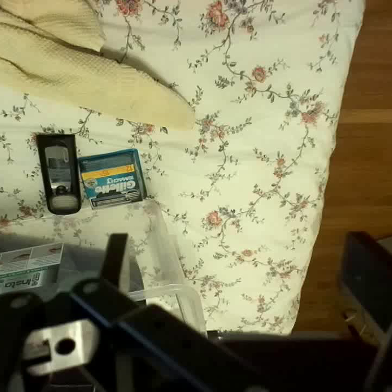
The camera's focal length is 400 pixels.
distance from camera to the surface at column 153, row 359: 8.6 centimetres.
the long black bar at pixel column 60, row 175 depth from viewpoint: 65.7 centimetres.
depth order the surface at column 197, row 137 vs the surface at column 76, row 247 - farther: The surface at column 76, row 247.
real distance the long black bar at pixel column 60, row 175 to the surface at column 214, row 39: 32.6 centimetres.
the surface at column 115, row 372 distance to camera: 10.0 centimetres.
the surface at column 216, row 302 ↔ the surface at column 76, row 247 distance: 32.4 centimetres.
